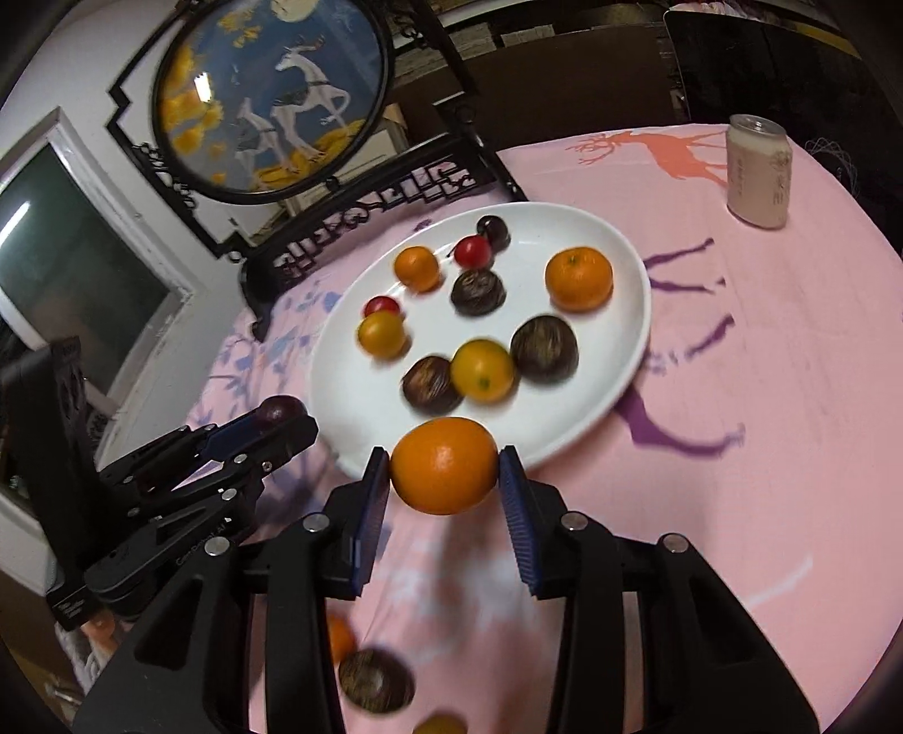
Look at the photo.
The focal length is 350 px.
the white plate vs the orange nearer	orange
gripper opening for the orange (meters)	0.037
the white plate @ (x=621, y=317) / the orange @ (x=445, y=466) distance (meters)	0.147
